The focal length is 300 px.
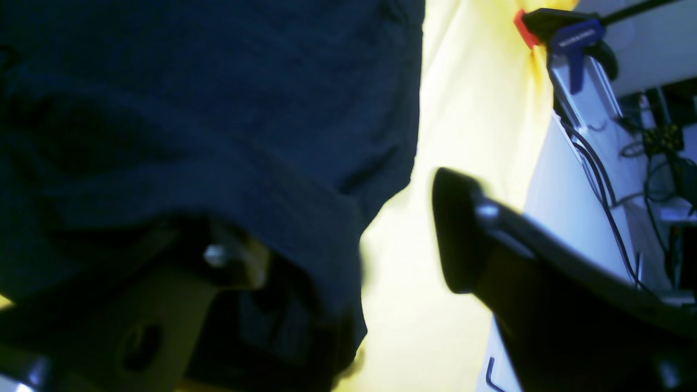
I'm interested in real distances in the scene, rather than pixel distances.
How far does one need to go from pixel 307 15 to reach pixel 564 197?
494 mm

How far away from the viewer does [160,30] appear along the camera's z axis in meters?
0.17

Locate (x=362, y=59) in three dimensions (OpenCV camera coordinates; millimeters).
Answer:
(12, -119, 258)

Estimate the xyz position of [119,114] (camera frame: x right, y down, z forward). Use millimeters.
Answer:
(-101, -36, 131)

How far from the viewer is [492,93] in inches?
15.36

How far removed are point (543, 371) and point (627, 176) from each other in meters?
0.98

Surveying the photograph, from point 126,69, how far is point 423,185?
0.24 m

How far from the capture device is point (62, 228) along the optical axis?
11.8cm

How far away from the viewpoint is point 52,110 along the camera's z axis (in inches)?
4.74

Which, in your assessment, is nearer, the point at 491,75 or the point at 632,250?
the point at 491,75

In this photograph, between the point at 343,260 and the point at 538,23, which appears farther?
the point at 538,23

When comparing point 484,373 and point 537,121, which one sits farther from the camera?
point 537,121

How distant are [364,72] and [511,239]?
224mm

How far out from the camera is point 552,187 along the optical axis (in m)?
0.47

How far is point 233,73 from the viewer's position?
0.628ft

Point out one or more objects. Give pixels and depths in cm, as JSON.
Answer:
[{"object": "cloth", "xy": [218, 135], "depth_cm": 16.4}]

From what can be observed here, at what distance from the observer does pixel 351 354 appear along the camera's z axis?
0.21 metres

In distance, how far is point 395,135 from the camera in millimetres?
270
